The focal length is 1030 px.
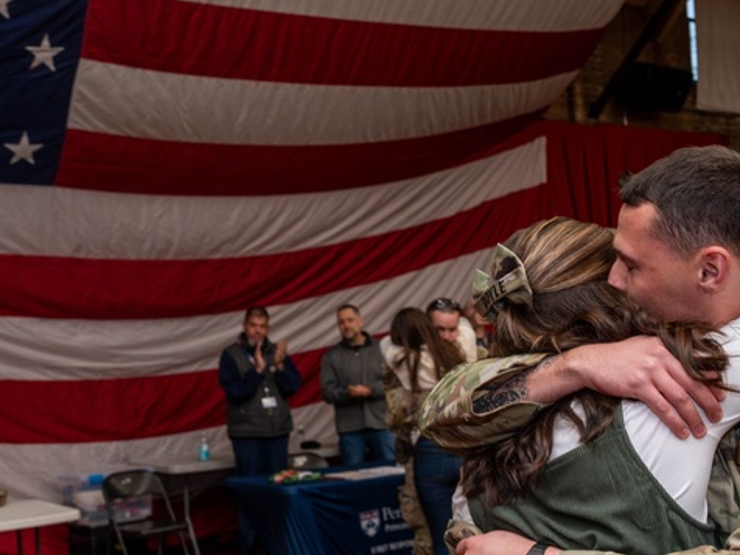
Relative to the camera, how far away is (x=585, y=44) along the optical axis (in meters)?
7.19

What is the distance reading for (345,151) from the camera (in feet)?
21.7

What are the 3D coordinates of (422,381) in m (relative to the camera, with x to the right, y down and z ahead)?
(0.23, 0.46, 4.50)

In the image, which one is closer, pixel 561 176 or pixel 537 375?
pixel 537 375

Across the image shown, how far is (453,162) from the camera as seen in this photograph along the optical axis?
24.9 ft

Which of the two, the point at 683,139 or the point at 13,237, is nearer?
the point at 13,237

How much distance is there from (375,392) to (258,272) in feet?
3.89

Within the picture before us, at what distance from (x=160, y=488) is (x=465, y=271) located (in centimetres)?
298

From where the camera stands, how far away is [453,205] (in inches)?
302

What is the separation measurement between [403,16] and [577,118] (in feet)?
12.8

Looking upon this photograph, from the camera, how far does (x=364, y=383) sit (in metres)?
6.29

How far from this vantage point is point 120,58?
5370 millimetres

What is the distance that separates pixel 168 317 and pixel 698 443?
19.2 ft

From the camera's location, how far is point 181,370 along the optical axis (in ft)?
22.0

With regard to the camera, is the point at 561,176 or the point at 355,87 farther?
the point at 561,176

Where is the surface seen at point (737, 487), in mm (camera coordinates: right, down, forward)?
(376, 216, 1064)

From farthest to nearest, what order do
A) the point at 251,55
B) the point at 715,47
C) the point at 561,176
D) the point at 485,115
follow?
1. the point at 715,47
2. the point at 561,176
3. the point at 485,115
4. the point at 251,55

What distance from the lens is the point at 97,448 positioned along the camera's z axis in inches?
248

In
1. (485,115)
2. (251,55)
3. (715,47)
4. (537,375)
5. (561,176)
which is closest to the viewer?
(537,375)

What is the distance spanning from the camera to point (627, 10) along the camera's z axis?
9917 millimetres

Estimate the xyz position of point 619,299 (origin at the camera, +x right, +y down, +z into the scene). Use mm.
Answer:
(260, 24, 1096)

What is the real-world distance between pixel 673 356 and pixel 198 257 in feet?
18.9

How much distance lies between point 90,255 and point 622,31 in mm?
5876
